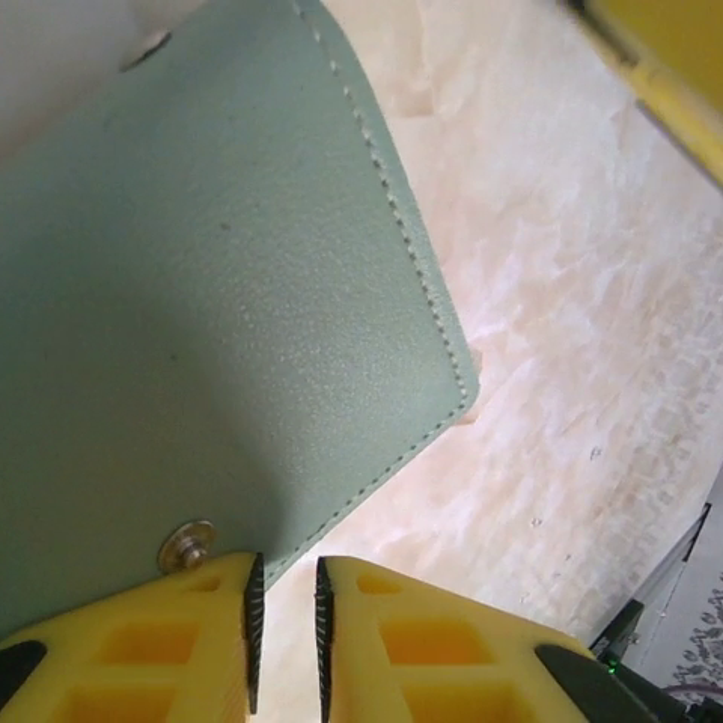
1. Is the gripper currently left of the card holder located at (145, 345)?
no
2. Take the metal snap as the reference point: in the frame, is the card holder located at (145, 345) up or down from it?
up
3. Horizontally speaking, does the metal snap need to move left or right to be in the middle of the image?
right
